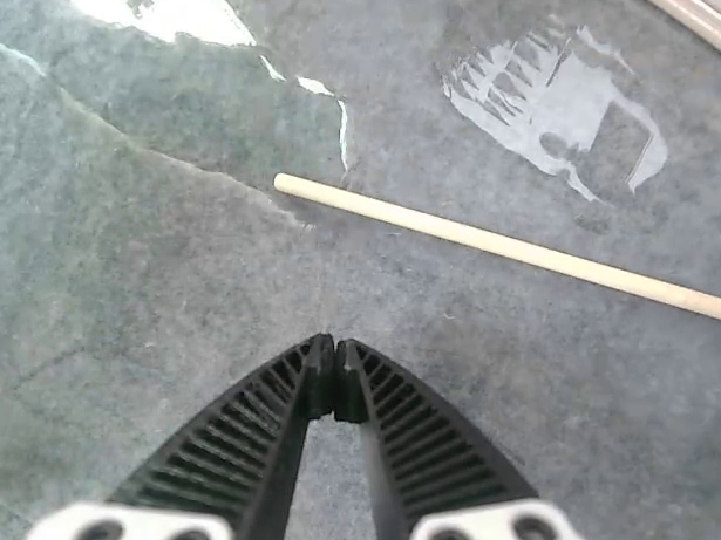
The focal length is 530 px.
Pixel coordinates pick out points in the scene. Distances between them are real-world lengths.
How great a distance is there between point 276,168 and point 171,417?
0.086m

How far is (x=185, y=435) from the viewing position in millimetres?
95

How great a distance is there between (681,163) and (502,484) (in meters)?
0.124

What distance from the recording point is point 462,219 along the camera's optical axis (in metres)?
0.165

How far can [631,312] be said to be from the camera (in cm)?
15.4

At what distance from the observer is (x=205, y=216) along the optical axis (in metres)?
0.176

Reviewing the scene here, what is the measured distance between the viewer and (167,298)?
17.3 centimetres

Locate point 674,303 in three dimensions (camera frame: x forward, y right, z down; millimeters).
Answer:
(153, 89, 10)

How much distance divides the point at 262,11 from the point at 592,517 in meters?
0.190

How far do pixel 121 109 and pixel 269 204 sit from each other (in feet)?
0.215

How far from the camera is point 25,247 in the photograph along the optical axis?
0.599ft

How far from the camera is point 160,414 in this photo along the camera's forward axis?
0.167 metres

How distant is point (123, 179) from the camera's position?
0.182 m

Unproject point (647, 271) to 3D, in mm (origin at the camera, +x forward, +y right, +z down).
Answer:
(155, 83, 0)

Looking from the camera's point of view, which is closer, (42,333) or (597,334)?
(597,334)

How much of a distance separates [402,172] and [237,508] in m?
0.116

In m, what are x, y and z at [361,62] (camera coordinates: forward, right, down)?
(0.178, 0.000, -0.070)

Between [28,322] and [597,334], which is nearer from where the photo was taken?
[597,334]

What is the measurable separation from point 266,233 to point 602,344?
106 millimetres

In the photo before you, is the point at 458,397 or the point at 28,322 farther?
the point at 28,322

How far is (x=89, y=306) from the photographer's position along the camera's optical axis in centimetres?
17.6
